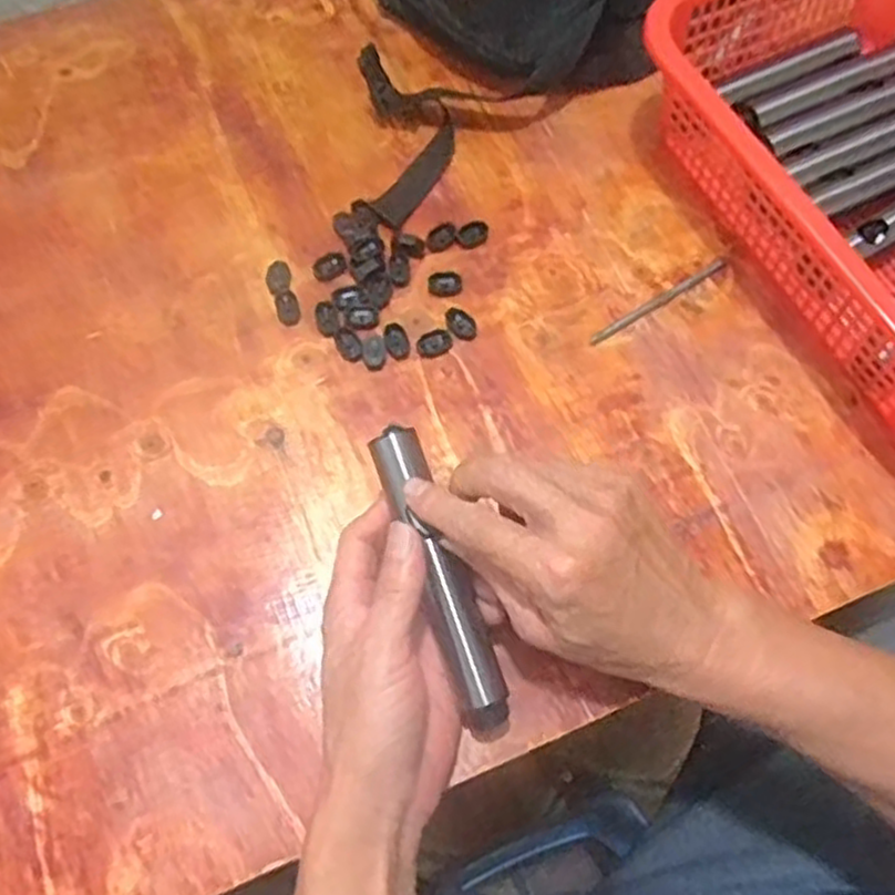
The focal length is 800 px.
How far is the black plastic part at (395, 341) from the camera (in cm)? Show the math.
Edge pixels: (390, 323), (402, 360)
Actual size ≈ 2.4 cm
Apparent size = √((402 − 390)² + (360 − 323)²) = 39 px
Depth = focal length × actual size ÷ apparent size = 800 × 2.4 ÷ 39 = 49.2 cm
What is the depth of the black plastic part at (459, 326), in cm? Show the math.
Edge pixels: (446, 311), (475, 337)
Actual size ≈ 2.5 cm
Apparent size = √((475 − 446)² + (337 − 311)²) = 39 px
Depth = focal length × actual size ÷ apparent size = 800 × 2.5 ÷ 39 = 51.3 cm
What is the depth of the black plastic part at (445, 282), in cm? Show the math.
Edge pixels: (427, 284), (462, 284)
Actual size ≈ 2.3 cm
Apparent size = 462 − 427 = 35 px
Depth = focal length × actual size ÷ apparent size = 800 × 2.3 ÷ 35 = 52.6 cm
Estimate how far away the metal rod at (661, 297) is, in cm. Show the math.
Edge pixels: (590, 343), (727, 260)
Actual size ≈ 10.2 cm
Apparent size = √((727 − 590)² + (343 − 260)²) = 160 px
Depth = focal length × actual size ÷ apparent size = 800 × 10.2 ÷ 160 = 51.0 cm
